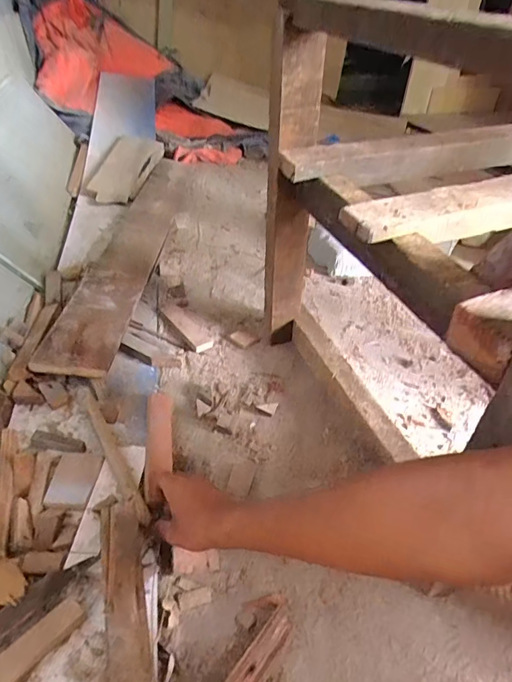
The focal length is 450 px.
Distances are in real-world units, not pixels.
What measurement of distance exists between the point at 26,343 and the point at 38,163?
68.2cm

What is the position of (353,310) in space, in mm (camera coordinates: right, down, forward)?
(205, -65, 960)

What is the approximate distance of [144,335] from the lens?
84.9 cm

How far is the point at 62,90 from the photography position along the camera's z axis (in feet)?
5.233

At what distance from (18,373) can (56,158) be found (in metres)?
0.854

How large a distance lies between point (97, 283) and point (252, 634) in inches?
26.66

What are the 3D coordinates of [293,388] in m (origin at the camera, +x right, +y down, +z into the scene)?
(0.063, 0.080, 0.767)

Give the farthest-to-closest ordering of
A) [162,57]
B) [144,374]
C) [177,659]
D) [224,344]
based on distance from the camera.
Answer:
[162,57], [224,344], [144,374], [177,659]

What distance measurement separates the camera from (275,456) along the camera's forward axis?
0.670 m

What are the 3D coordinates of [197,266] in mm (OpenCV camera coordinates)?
(-137, -177, 1070)

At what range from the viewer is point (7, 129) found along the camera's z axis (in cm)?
120.2

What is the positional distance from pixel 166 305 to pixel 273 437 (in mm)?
384

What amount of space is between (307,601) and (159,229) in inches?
35.64

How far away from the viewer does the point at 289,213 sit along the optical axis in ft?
2.182

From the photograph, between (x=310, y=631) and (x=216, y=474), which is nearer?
(x=310, y=631)

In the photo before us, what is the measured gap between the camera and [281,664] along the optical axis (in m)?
0.469

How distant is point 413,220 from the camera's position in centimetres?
49.1

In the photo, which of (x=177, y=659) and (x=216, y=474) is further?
(x=216, y=474)

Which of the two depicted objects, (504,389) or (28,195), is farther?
(28,195)

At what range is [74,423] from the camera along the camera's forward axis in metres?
0.696

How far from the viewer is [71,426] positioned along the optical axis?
0.693 meters

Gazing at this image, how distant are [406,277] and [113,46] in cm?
196.8

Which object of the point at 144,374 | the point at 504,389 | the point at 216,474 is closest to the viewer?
the point at 504,389
